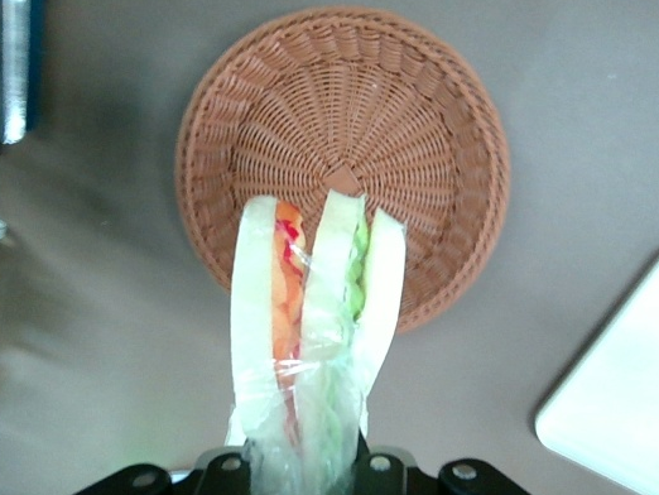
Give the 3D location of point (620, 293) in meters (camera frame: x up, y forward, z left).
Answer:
(-0.047, 0.481, -0.295)

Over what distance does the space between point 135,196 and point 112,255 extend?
0.243ft

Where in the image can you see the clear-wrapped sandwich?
(314, 322)

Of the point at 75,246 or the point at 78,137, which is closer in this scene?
the point at 78,137

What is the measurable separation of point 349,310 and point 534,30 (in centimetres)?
37.6

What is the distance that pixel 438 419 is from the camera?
547mm

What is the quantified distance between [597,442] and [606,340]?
0.128m

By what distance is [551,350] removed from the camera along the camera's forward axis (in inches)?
19.98

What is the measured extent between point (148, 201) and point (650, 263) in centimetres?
51.0

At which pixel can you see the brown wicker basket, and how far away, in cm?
(357, 120), 45.1 cm

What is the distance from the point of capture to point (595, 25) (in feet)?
1.371

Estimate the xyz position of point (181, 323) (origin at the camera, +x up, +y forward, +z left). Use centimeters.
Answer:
(-8.6, 55.2, 16.6)

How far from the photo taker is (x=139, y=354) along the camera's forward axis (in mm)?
569

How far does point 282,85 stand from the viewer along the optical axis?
0.455 m

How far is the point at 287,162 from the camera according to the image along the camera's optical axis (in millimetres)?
474

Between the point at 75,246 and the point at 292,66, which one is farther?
the point at 75,246

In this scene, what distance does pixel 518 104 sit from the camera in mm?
443

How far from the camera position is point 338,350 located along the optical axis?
0.155 m

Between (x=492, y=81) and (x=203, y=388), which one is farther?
(x=203, y=388)
